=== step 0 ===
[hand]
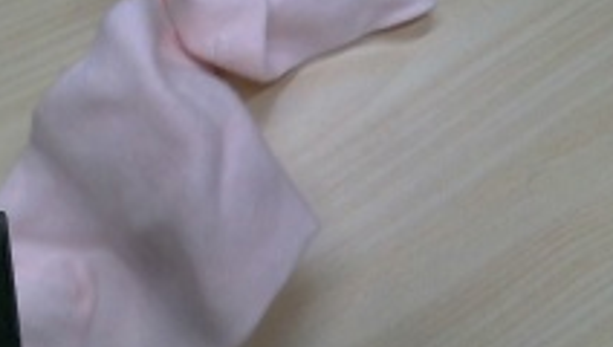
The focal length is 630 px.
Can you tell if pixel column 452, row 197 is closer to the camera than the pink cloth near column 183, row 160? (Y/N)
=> N.
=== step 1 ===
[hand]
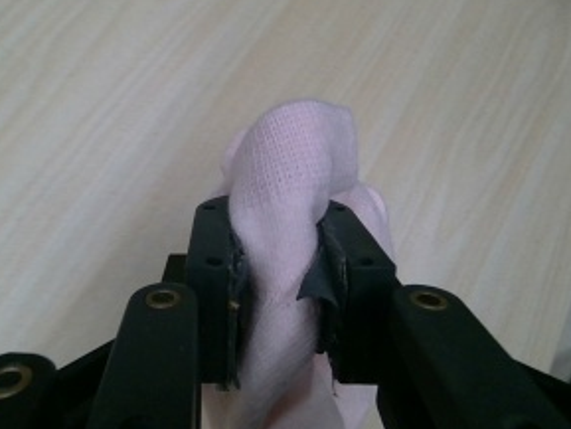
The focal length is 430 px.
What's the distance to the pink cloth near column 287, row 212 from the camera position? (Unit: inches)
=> 3.5
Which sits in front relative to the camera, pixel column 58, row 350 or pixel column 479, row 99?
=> pixel column 58, row 350
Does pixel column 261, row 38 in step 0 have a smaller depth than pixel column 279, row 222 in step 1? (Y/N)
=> N.
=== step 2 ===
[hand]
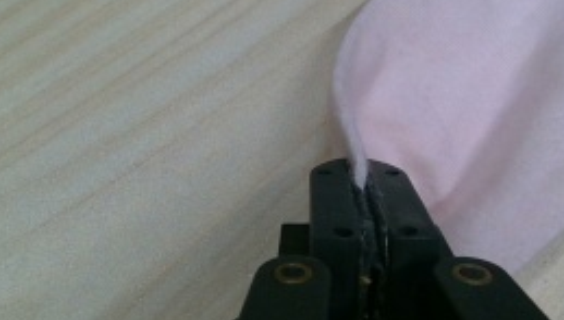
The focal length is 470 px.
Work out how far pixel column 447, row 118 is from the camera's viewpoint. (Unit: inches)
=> 4.2
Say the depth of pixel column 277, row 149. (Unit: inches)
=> 4.6
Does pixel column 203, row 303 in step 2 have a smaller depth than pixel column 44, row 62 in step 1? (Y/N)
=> Y.
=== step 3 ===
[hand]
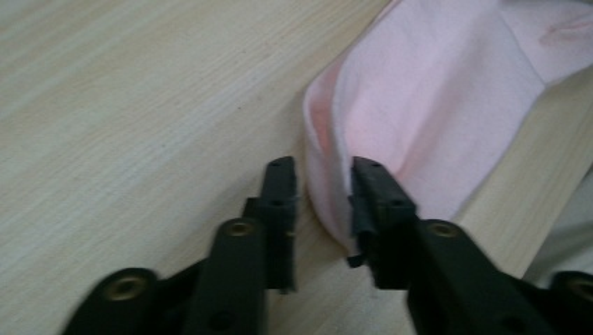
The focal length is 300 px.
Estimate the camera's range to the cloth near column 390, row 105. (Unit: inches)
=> 4.6
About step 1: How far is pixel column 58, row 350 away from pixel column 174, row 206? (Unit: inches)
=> 2.9
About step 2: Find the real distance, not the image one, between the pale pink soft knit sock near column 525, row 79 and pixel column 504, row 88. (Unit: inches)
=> 0.2
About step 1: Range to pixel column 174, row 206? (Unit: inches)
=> 7.1
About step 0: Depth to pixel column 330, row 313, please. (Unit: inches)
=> 6.7
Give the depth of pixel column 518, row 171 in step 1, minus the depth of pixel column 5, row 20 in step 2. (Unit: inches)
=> 4.0
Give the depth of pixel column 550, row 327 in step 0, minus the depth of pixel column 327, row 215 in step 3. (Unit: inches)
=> 2.9
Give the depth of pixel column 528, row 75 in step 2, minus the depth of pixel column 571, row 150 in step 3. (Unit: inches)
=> -1.5
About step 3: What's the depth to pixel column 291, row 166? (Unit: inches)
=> 3.6
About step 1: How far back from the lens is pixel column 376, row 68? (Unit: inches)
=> 9.0
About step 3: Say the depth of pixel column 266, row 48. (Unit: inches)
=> 5.6
